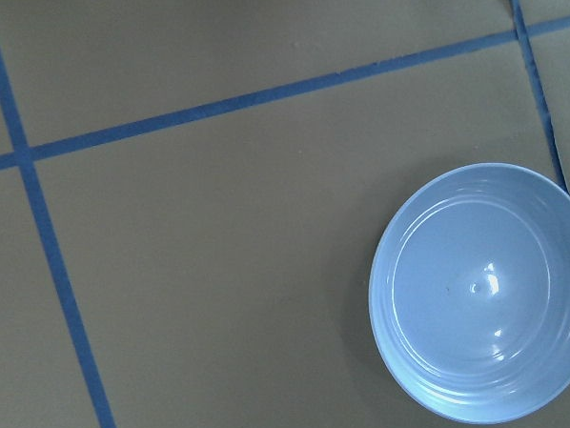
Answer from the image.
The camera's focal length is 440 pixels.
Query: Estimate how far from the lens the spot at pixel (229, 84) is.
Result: 31 cm
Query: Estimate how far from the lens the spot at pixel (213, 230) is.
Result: 31 cm
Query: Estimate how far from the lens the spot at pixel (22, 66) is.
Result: 29 cm
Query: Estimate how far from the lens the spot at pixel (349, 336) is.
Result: 33 cm
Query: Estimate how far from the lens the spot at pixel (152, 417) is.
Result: 30 cm
